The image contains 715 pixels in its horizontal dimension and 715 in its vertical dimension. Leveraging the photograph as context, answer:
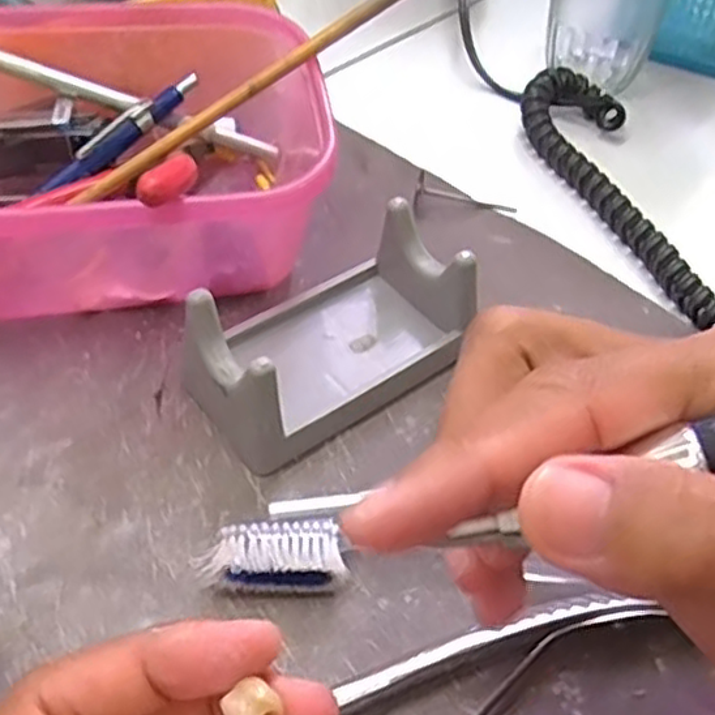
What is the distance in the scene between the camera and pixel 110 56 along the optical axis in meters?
0.348

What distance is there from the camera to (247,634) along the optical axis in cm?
15.7

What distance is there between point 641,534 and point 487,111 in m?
0.341

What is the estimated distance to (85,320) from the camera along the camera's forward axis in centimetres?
30.3

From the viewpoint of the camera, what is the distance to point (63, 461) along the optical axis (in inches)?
10.33

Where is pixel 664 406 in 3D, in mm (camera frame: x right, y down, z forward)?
(54, 9, 142)

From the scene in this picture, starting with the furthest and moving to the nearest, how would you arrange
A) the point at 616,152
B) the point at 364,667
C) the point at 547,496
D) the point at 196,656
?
1. the point at 616,152
2. the point at 364,667
3. the point at 196,656
4. the point at 547,496

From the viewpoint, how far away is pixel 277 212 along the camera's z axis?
267 millimetres

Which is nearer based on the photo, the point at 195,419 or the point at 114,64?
the point at 195,419

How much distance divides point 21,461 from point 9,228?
0.239 ft

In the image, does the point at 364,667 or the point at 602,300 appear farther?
the point at 602,300

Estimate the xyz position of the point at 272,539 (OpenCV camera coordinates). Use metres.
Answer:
(-0.024, 0.052, 0.235)

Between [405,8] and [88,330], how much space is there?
325 millimetres

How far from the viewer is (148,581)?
23.7cm

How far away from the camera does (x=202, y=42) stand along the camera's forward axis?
1.177ft

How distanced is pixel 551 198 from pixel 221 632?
11.16 inches

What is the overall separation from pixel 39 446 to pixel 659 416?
199 mm

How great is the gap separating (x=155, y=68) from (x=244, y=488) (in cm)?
20.2

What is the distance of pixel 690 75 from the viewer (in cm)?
44.3

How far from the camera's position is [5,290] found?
0.289 metres

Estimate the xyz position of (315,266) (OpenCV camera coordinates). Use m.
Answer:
(-0.017, -0.036, 0.328)

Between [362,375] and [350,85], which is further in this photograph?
[350,85]

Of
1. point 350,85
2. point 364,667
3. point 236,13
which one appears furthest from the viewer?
point 350,85
